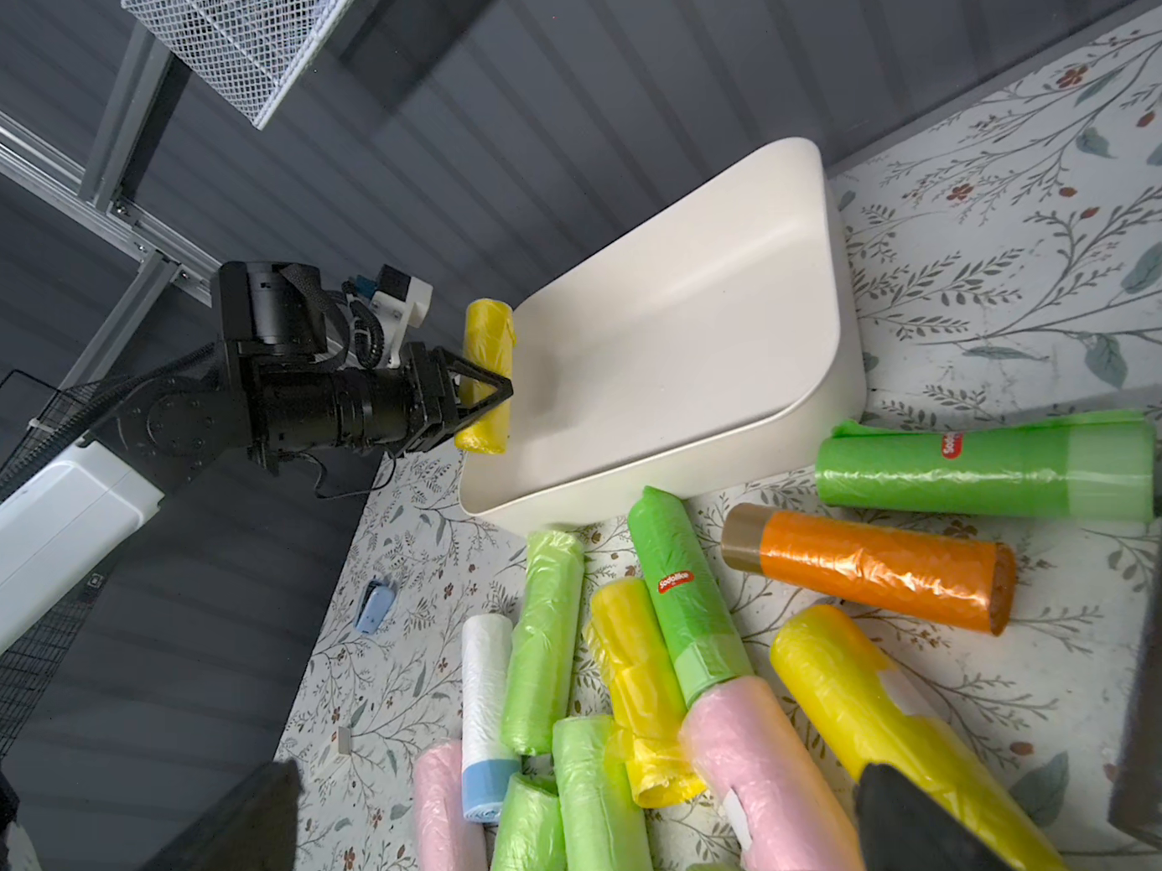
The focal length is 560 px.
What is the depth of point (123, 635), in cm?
68.7
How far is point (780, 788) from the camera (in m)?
0.277
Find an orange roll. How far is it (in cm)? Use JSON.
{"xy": [945, 580], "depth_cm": 27.2}
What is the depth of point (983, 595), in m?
0.260
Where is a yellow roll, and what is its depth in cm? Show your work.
Pixel: (620, 633)
Endpoints: (612, 703), (677, 683)
Apparent span = sqrt((677 - 612)^2 + (703 - 683)^2) = 68 px
Actual span ≈ 4.3 cm
Depth = focal length * actual span / apparent span = 560 * 4.3 / 68 = 35.4 cm
